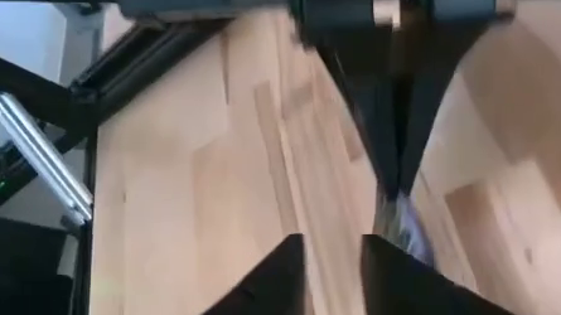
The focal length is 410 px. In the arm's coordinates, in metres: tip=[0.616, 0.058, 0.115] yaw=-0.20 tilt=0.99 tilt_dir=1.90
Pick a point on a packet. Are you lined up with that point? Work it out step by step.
Packet: pixel (400, 222)
Where the gripper would land if it went straight down: (466, 299)
Gap right in the image ~ -0.009 m
Gap up in the image ~ 0.027 m
Image right, in the arm's axes = (cos(yaw), sin(yaw)) = (cos(-0.20), sin(-0.20)) = (0.980, -0.199)
Image up, in the arm's axes = (-sin(yaw), cos(yaw)) = (0.199, 0.980)
Move = gap right * image right + gap up * image up = -0.009 * (0.980, -0.199) + 0.027 * (0.199, 0.980) = (-0.003, 0.028) m
New position = tip + move = (0.616, 0.058) + (-0.003, 0.028) = (0.613, 0.086) m
Distance to move = sqrt((-0.003)**2 + 0.028**2) = 0.028 m
Lined up (within 0.02 m)? 0.028 >= 0.02, so no
